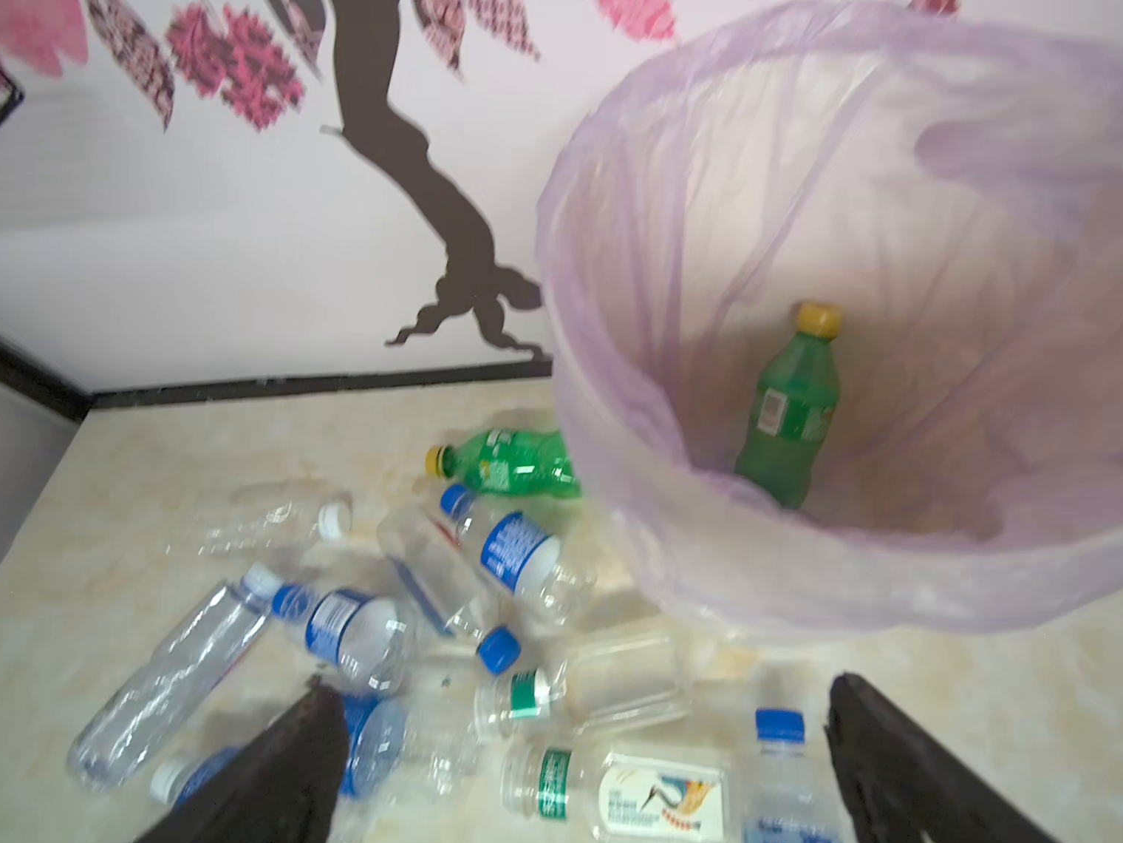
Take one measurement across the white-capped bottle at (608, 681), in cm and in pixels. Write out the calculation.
True size: about 16.8 cm
Opposite edges: (474, 711), (686, 664)
Apparent size = sqrt((686 - 474)^2 + (711 - 664)^2) = 217 px
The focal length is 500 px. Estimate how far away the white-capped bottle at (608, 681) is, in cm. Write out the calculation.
Distance from the camera = focal length * true size / apparent size = 500 * 16.8 / 217 = 38.7 cm
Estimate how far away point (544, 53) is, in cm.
35.5
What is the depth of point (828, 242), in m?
0.342
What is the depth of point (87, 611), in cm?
50.3
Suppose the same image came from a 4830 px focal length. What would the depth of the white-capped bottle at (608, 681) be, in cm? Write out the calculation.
Distance from the camera = focal length * true size / apparent size = 4830 * 16.8 / 217 = 373.9 cm
